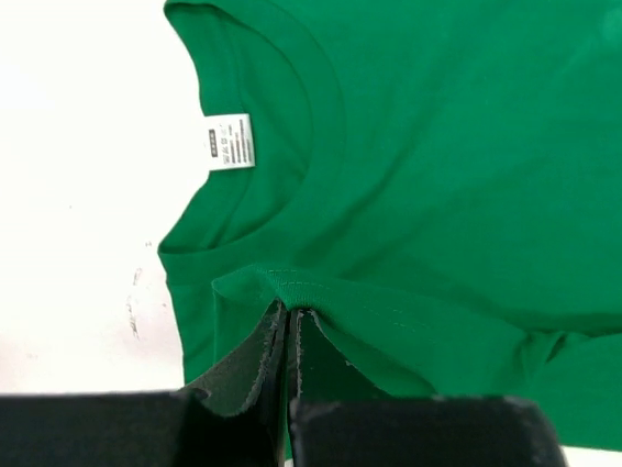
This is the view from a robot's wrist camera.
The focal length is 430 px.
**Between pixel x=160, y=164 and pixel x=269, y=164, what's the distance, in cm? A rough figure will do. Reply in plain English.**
Going straight from pixel x=160, y=164 to pixel x=269, y=164 covers 7 centimetres.

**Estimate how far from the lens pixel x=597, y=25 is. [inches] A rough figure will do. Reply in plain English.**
Pixel x=597, y=25 has a depth from the camera of 9 inches.

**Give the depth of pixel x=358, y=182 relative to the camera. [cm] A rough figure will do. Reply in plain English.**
Relative to the camera, pixel x=358, y=182 sits at a depth of 25 centimetres.

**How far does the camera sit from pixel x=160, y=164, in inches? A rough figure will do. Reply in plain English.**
The depth of pixel x=160, y=164 is 11 inches.

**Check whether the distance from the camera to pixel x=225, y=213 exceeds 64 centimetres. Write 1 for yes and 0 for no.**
0

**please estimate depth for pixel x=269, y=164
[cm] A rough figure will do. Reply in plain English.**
In this image, the depth of pixel x=269, y=164 is roughly 26 centimetres.

